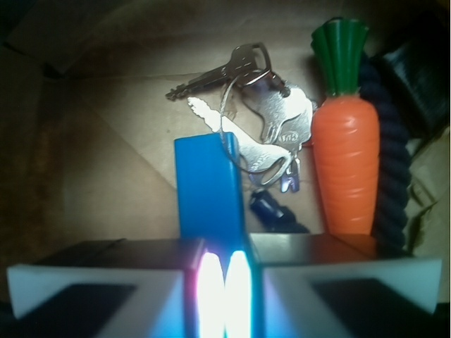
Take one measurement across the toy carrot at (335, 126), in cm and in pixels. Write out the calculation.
True size ≈ 2.7 cm
Endpoints: (312, 127), (378, 126)
Size in the image = √((378 − 312)² + (127 − 126)²) = 66 px
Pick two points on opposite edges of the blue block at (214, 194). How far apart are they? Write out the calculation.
True size ≈ 3.2 cm
Endpoints: (178, 197), (241, 193)
Size in the image = √((241 − 178)² + (197 − 193)²) = 63 px
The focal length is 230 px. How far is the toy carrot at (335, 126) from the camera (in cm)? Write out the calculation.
Distance from the camera = focal length × true size ÷ size in the image = 230 × 2.7 ÷ 66 = 9.4 cm
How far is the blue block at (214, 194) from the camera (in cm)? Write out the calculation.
Distance from the camera = focal length × true size ÷ size in the image = 230 × 3.2 ÷ 63 = 11.7 cm
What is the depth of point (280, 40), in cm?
12.0
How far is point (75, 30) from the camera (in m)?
0.10
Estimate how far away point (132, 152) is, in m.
0.13
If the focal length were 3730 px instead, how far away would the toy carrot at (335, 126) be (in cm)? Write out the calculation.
Distance from the camera = focal length × true size ÷ size in the image = 3730 × 2.7 ÷ 66 = 152.6 cm
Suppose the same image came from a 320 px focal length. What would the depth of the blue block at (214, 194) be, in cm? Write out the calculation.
Distance from the camera = focal length × true size ÷ size in the image = 320 × 3.2 ÷ 63 = 16.3 cm
